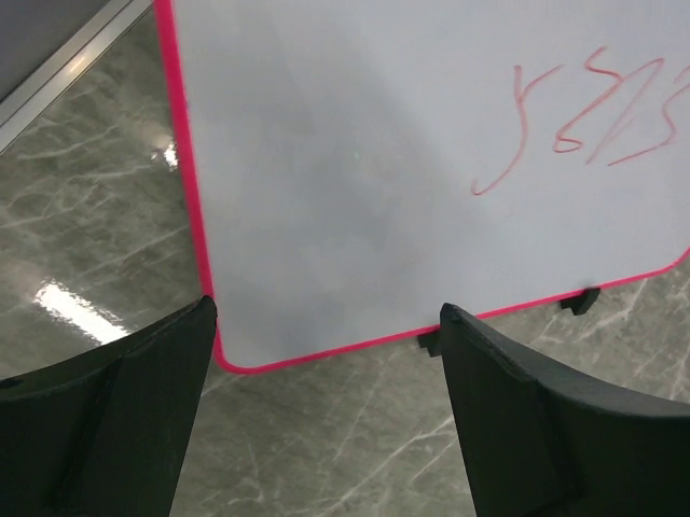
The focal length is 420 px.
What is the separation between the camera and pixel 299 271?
23.3 centimetres

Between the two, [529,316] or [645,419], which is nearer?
[645,419]

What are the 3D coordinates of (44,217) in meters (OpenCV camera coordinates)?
(-0.175, -0.026, 0.245)

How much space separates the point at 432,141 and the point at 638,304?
35.7 cm

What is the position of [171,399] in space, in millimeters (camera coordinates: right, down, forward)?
(-46, 37, 112)

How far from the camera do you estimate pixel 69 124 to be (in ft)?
0.81

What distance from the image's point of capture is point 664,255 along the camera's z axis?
373 mm

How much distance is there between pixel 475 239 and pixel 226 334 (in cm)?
16.2

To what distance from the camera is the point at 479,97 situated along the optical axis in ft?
0.65

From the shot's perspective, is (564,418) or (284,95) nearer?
(564,418)

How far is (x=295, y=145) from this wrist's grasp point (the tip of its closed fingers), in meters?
0.08

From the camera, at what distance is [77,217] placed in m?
0.25

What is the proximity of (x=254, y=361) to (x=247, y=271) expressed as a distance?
0.07m

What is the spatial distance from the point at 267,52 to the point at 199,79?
28 millimetres

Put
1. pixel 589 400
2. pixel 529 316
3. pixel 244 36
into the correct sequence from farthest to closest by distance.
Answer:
1. pixel 529 316
2. pixel 244 36
3. pixel 589 400

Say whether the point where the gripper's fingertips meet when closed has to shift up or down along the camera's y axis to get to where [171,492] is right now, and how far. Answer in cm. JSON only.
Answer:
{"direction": "down", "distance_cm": 4.6}

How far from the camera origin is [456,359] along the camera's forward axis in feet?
0.42

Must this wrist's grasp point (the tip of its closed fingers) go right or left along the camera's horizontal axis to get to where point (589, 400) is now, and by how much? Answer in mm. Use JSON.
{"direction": "right", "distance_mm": 47}

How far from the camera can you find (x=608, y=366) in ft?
1.38

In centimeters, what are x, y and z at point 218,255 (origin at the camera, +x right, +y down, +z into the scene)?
(-6.2, -0.3, 21.1)

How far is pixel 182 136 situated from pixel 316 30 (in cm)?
6.6

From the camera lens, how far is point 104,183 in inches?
10.02

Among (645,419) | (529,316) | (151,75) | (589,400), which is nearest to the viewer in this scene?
(645,419)

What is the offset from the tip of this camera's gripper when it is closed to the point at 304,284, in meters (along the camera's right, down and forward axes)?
(-0.016, -0.004, 0.091)

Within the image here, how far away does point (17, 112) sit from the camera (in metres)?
0.24

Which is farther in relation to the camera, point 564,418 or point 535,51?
point 535,51

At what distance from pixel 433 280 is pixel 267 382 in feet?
0.45
